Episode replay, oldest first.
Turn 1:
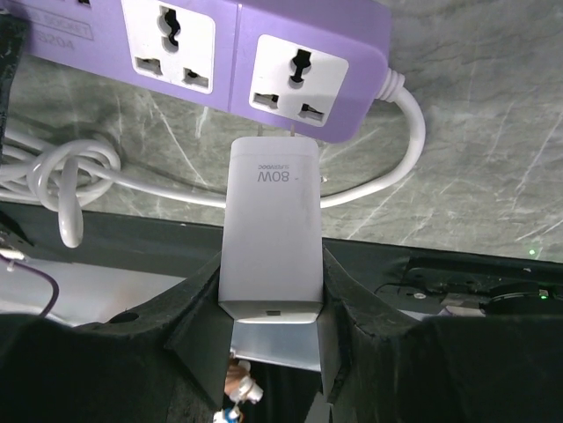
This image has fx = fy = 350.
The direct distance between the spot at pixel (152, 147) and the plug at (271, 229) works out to 15.8 centimeters.
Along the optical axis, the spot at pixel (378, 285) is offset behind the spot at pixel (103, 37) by 20.4 centimeters.
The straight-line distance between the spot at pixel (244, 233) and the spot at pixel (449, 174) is 14.6 centimeters.
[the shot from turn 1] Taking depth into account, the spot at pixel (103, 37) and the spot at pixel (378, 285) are 29.4 centimeters apart.
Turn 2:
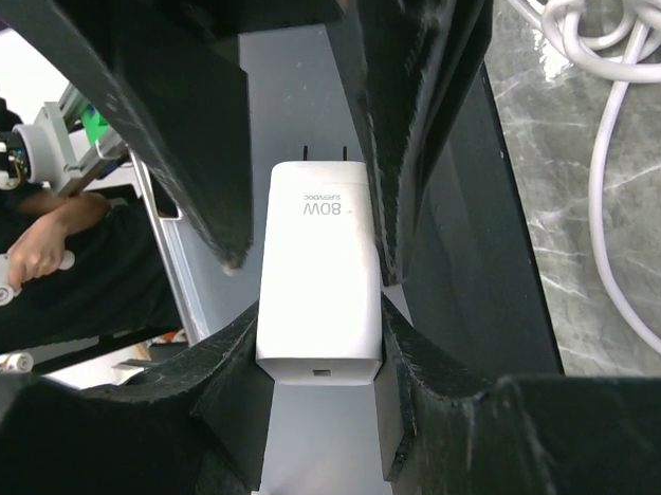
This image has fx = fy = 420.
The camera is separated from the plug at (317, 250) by 10.7 centimeters.
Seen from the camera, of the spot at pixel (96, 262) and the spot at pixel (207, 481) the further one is the spot at pixel (96, 262).
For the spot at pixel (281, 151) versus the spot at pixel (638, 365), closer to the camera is the spot at pixel (638, 365).
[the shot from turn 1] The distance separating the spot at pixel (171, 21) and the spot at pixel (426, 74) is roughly 10.8 centimeters.
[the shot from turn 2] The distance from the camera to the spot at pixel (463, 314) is 33.8 centimeters.
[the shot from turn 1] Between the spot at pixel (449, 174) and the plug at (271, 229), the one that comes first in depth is the plug at (271, 229).
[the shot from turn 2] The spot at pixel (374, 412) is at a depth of 44.0 centimeters.
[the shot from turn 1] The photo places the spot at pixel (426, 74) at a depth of 15.3 centimeters.
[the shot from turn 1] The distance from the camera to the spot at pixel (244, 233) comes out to 10.6 centimeters.
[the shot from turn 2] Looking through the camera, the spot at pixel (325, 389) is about 49.0 centimeters away.
